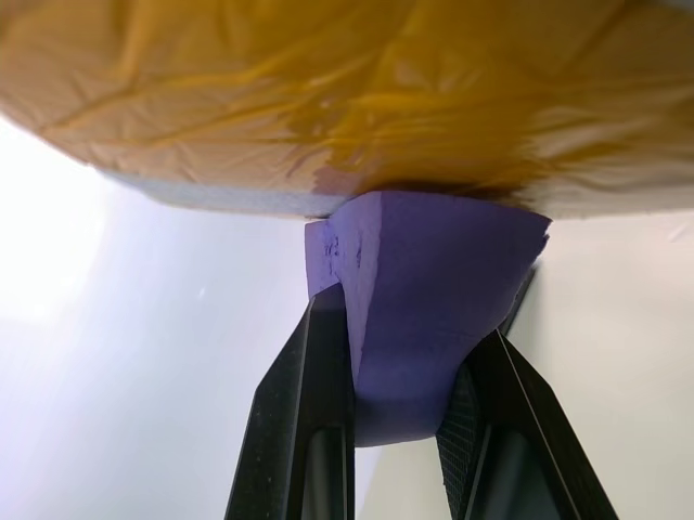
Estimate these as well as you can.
From the spot at <558, 434>, how far is the spot at <361, 363>, in millimeters? Roughly is fine.
30
From the spot at <326, 351>, how far is the spot at <458, 314>, in millimeters? Roughly is fine.
21
From the spot at <551, 185>, how far is the spot at <415, 323>, in millimeters? Roughly is fine.
28
Estimate depth: the spot at <361, 363>. In millimeters, please. Roughly is fine.
64
From where this photo was taken, how far away is the spot at <415, 323>, in millimeters? Roughly is fine.
62
Work out how far the spot at <467, 297> is from the camera's viewpoint. In millimeters, please. Roughly is fine.
61
